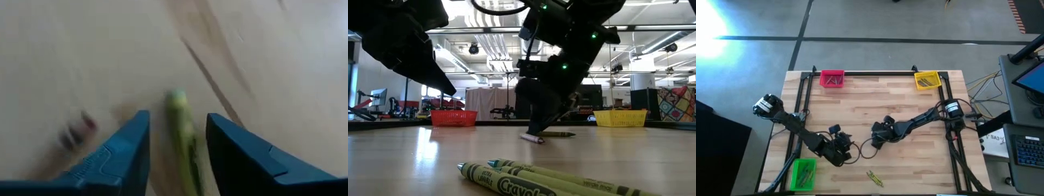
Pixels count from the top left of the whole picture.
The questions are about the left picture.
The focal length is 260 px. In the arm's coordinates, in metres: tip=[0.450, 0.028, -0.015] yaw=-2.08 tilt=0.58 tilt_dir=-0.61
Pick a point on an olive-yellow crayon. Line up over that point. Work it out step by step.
Olive-yellow crayon: pixel (183, 140)
Going straight down, the gripper lands at: (185, 128)
Error right in the picture: about -0.002 m
Error up in the picture: about -0.005 m
Picture right, in the arm's axes = (cos(yaw), sin(yaw)) = (cos(-2.08), sin(-2.08)) = (-0.487, -0.873)
Picture up, in the arm's axes = (-sin(yaw), cos(yaw)) = (0.873, -0.487)
Move = error right * picture right + error up * picture up = -0.002 * (-0.487, -0.873) + (-0.005) * (0.873, -0.487) = (-0.003, 0.004) m
New position = tip + move = (0.450, 0.028) + (-0.003, 0.004) = (0.447, 0.032) m
Length of the move = sqrt((-0.003)^2 + 0.004^2) = 0.005 m
Already lined up (within 0.02 m)? 0.005 < 0.02, so yes
